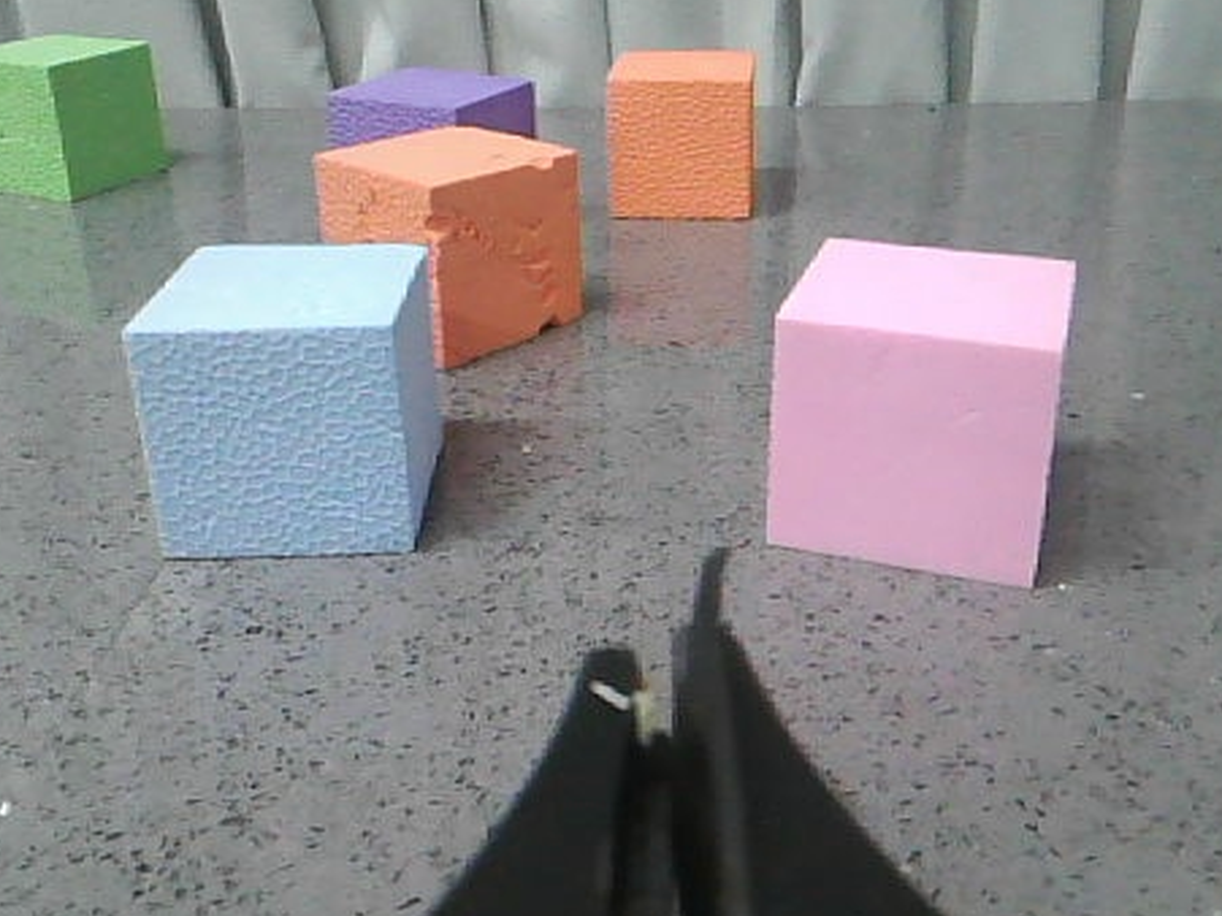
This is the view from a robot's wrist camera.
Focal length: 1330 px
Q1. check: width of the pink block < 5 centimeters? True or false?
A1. false

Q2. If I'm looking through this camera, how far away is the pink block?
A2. 29.0 centimeters

